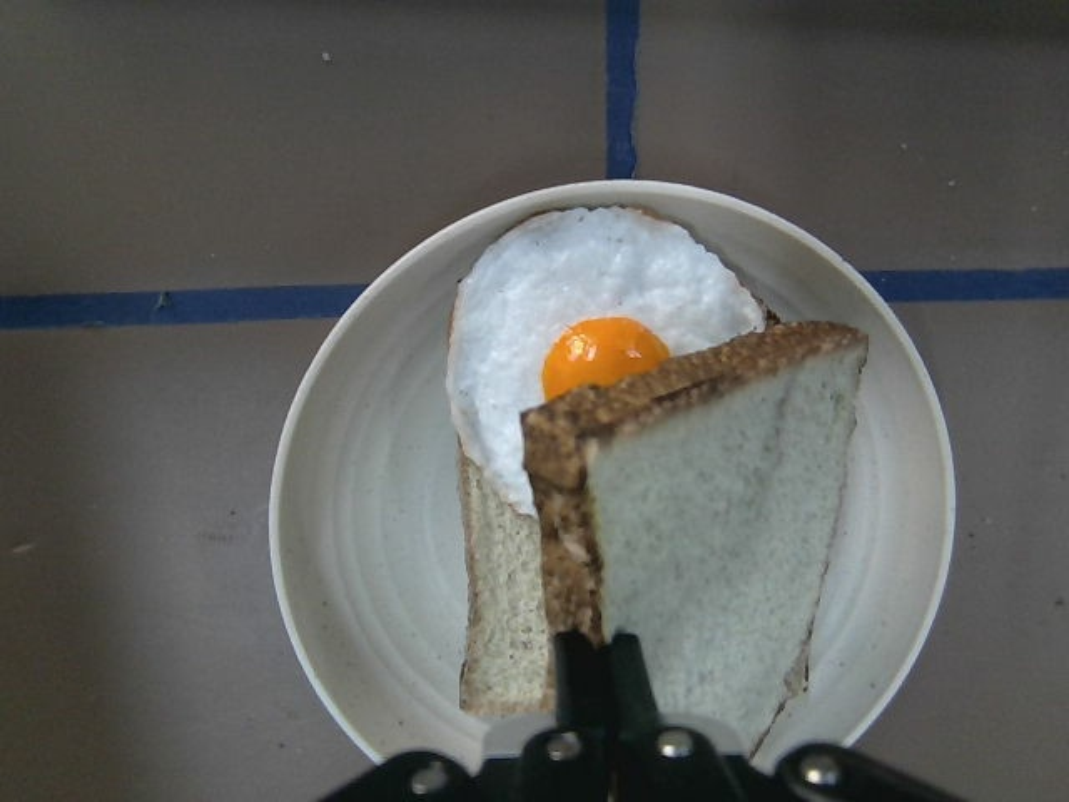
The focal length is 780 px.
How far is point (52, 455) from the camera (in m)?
0.24
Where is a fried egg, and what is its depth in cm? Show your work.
Pixel: (585, 328)
Opposite edges: (455, 425), (688, 235)
Span in the image = √((688 - 455)² + (425 - 235)²) = 301 px
Real span ≈ 8.3 cm
Depth = focal length × real span / span in the image = 780 × 8.3 / 301 = 21.5 cm
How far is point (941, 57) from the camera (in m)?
0.23
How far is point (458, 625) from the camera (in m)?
0.24
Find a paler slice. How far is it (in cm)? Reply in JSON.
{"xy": [501, 637], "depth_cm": 23.5}
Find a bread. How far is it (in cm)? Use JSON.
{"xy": [720, 502], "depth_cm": 15.2}
